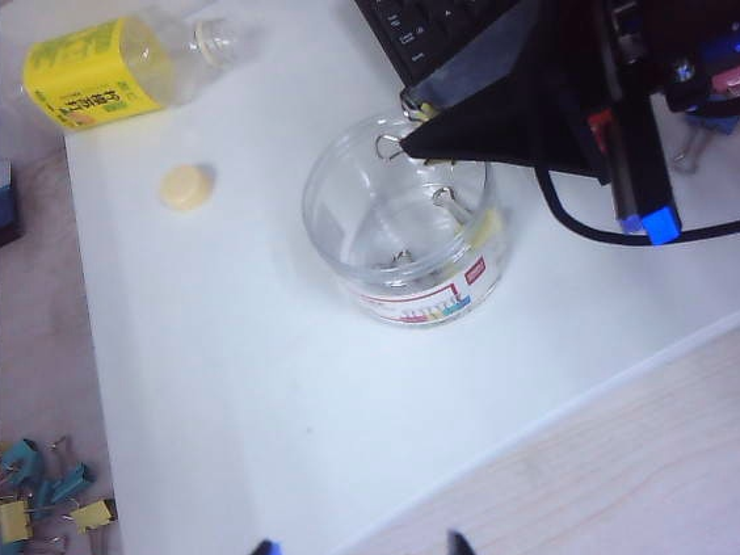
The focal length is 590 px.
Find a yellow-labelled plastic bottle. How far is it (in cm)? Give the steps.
Position in the image: (142, 62)
Edge pixels: (25, 92), (235, 38)
Span in pixels = sqrt((235 - 25)^2 + (92 - 38)^2) = 217 px
Actual span: about 16.1 cm
Distance = focal length * actual span / span in pixels = 590 * 16.1 / 217 = 43.8 cm
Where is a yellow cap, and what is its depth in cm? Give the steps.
Position in the image: (185, 189)
Edge pixels: (160, 188), (211, 188)
Span in pixels = 211 - 160 = 51 px
Actual span: about 3.5 cm
Distance = focal length * actual span / span in pixels = 590 * 3.5 / 51 = 40.5 cm
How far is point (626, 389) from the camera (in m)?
0.352
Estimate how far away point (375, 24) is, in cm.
40.9
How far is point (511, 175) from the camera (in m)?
0.364
